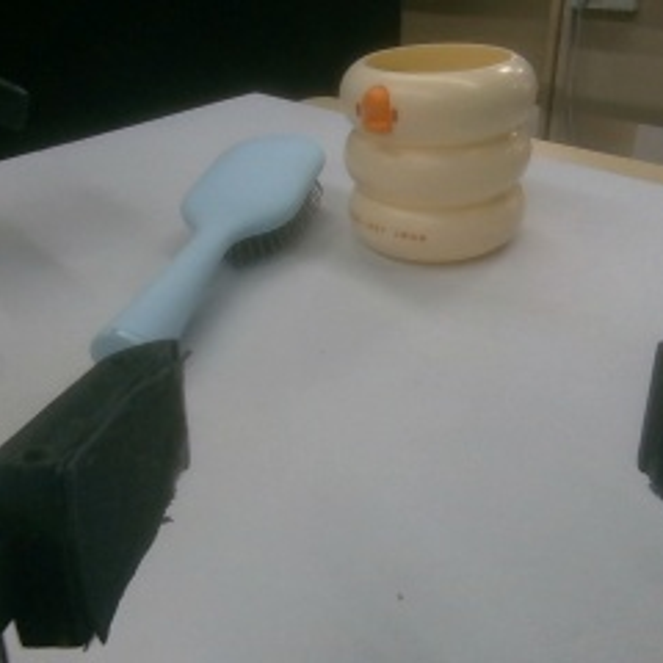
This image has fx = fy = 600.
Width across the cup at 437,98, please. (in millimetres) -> 97
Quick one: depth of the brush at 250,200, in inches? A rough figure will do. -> 13
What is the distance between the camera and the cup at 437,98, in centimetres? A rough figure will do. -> 29
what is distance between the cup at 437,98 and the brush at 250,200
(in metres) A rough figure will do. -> 0.12
